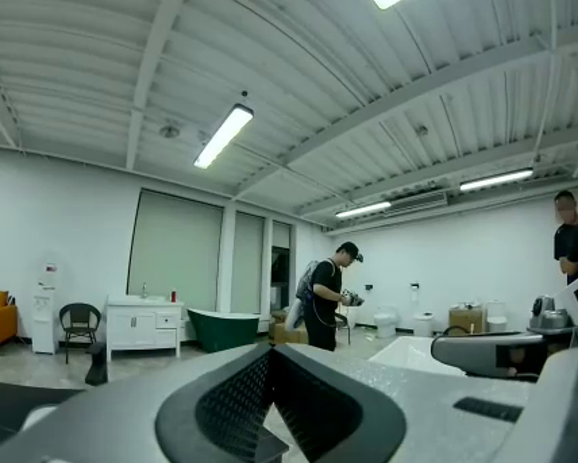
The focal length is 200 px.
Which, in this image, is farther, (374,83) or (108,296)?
(108,296)

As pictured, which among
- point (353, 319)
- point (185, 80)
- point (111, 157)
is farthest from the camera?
point (353, 319)

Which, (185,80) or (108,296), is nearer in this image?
(185,80)

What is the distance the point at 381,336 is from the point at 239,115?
4.79 meters

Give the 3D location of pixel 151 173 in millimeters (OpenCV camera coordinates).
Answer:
(-2161, -960, 2805)

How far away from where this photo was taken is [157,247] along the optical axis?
117.54 inches

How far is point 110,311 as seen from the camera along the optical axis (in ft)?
6.15

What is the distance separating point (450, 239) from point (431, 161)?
211.3 centimetres

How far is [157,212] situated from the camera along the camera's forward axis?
3077 millimetres

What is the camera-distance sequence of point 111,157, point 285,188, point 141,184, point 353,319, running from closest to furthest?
point 111,157
point 141,184
point 285,188
point 353,319

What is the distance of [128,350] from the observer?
2.16 meters

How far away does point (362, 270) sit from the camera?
5.21 meters

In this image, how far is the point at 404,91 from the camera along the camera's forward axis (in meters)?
1.62

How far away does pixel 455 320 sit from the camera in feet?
9.33

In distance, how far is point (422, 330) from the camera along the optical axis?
3.38m

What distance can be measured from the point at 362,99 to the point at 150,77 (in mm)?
1982

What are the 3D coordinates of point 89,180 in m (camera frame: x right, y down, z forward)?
(-3.017, -0.849, 2.285)

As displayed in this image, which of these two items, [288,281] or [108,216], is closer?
[108,216]

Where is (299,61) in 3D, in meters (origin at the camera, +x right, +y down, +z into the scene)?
(0.105, -1.458, 1.479)

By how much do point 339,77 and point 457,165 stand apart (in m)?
2.39

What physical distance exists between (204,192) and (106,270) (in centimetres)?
218.8

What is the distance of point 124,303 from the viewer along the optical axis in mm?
2027

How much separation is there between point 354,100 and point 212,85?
141.0cm
